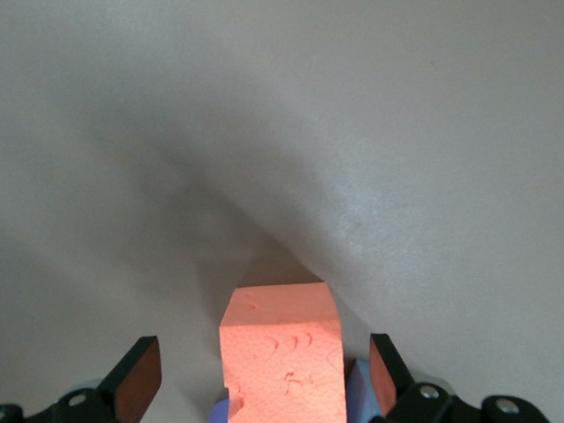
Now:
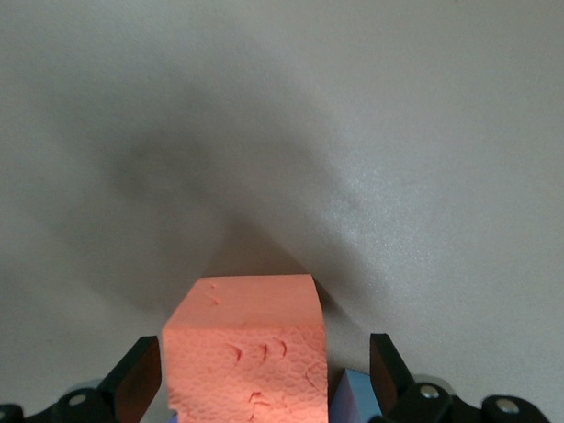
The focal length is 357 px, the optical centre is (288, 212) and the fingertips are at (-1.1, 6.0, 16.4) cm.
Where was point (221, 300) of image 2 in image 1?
[258, 304]
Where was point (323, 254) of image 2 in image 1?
[334, 265]
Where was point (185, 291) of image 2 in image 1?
[227, 298]
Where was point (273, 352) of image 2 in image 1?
[302, 341]
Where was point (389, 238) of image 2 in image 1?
[387, 251]
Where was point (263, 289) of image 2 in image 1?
[288, 295]
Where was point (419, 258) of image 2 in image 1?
[412, 267]
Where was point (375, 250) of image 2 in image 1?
[376, 261]
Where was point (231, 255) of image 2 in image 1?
[261, 268]
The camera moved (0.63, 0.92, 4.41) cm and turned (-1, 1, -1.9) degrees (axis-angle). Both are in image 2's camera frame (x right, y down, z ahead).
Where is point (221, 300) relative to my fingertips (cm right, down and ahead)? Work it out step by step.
In image 1: (258, 304)
Lens distortion: small
Corrected for the turn = (258, 304) rotated by (1, -1, 1.9) degrees = (249, 296)
Shift in x = 249 − 221 = 28 px
Pixels from centre = 249 − 288 = -39 px
Depth = (focal length × move right − pixels from centre × move ahead) / shift = (357 × 0.63 − (-39) × 4.41) / 28 = (224.91 − (-171.99)) / 28 = 396.9 / 28 = 14.2 cm
Right of the camera = (x − centre x) × depth / focal length = (221 − 288) × 14.2 / 357 = -2.7 cm
Down from the camera = (y − centre y) × depth / focal length = (300 − 212) × 14.2 / 357 = 3.5 cm
Offset = (right, down, depth) − fingertips = (-2.7, 3.5, 14.2) − (-1.1, 6.0, 16.4) = (-1.6, -2.5, -2.2) cm
Would closing now pinch that exact spot? no
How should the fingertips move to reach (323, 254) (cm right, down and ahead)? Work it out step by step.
In image 1: (334, 265)
Lens distortion: small
Corrected for the turn = (334, 265) rotated by (1, -1, 1.9) degrees = (326, 260)
Shift in y = 260 − 254 = 6 px, too small to triangulate
Depth ≈ 18.1 cm
Right of the camera = (x − centre x) × depth / focal length = (323 − 288) × 18.1 / 357 = 1.8 cm
Down from the camera = (y − centre y) × depth / focal length = (254 − 212) × 18.1 / 357 = 2.1 cm
Offset = (right, down, depth) − fingertips = (1.8, 2.1, 18.1) − (-1.1, 6.0, 16.4) = (2.9, -3.9, 1.7) cm
Would closing now pinch that exact spot? no
